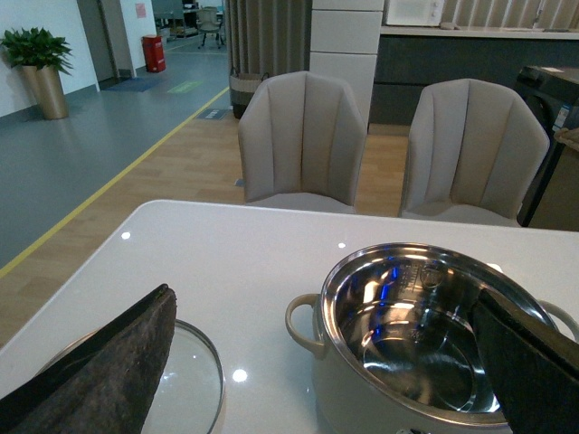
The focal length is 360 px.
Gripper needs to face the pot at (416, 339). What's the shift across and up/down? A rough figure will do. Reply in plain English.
Roughly 158 mm to the right and 295 mm down.
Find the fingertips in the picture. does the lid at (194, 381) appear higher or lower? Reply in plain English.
In the picture, the lid at (194, 381) appears lower than the fingertips.
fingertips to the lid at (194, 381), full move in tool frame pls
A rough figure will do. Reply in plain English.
129 mm to the left, 338 mm down and 221 mm forward to get there.
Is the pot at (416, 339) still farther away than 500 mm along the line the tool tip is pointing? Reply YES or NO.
NO.
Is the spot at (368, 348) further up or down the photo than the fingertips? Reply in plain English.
In the photo, the spot at (368, 348) appears further down.
